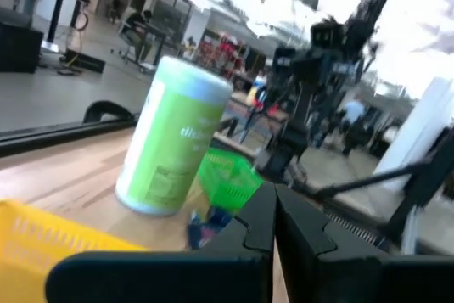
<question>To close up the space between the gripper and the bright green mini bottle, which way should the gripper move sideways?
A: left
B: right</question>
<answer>A</answer>
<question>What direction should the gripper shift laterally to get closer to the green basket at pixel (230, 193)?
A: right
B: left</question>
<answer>B</answer>
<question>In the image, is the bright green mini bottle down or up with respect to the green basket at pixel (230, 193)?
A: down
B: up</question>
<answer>B</answer>
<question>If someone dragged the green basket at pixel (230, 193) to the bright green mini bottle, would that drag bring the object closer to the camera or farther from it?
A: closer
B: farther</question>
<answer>A</answer>
